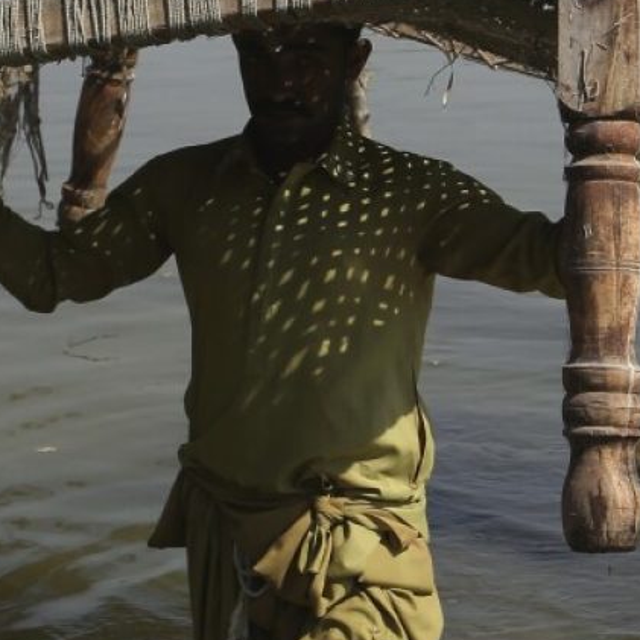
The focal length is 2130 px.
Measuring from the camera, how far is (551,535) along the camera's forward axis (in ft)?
17.6

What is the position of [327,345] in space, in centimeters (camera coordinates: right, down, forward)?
(1, 4, 340)

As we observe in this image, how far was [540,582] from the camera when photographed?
5027mm

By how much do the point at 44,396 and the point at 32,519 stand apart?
1.00 metres

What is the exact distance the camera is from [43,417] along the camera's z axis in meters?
6.27

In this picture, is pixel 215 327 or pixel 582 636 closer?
pixel 215 327

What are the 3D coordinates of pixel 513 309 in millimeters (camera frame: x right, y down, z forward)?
(656, -37, 7257)

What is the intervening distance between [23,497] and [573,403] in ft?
9.96

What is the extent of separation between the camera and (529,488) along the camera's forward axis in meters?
5.70

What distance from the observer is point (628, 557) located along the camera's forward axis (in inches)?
203

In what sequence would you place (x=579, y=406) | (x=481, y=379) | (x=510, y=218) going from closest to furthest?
1. (x=579, y=406)
2. (x=510, y=218)
3. (x=481, y=379)

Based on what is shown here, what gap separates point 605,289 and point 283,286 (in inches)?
28.7

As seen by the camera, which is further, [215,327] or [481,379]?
[481,379]

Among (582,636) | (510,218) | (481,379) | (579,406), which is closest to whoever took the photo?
(579,406)

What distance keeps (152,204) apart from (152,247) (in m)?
0.08

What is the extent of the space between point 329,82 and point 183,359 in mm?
3393

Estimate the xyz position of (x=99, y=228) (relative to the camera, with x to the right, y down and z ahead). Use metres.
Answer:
(-0.38, -0.16, 3.64)

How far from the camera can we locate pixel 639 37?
9.21 ft

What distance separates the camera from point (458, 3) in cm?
310

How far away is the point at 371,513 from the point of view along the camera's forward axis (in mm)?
3439

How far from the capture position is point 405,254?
3.44 m

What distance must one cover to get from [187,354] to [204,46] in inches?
263

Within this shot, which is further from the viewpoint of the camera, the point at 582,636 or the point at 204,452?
the point at 582,636
